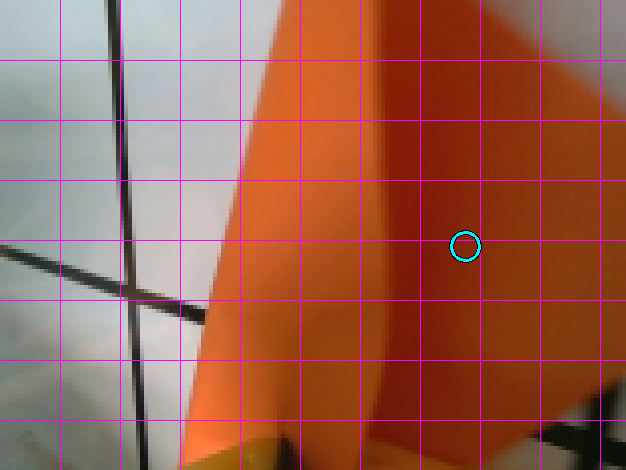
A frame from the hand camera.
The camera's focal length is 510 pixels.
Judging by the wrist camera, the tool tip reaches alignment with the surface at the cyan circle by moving up.
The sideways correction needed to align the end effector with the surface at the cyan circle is 2.0 centimeters right.
